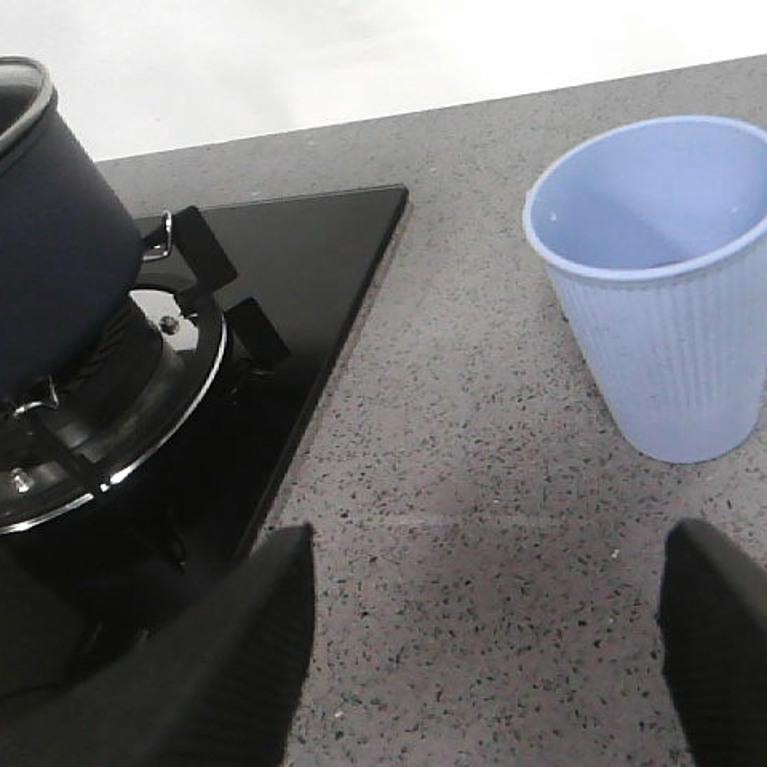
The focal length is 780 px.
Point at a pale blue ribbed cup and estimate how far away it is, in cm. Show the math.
Pixel: (657, 222)
Endpoints: (624, 435), (670, 117)
Size in the image = sqrt((670 - 624)^2 + (435 - 117)^2) = 321 px
Real size ≈ 11.7 cm
Distance = focal length * real size / size in the image = 780 * 11.7 / 321 = 28.4 cm
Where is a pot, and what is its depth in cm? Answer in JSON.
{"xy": [61, 240], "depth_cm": 33.8}
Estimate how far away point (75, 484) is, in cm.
37.1
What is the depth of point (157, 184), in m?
0.617
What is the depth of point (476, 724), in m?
0.255
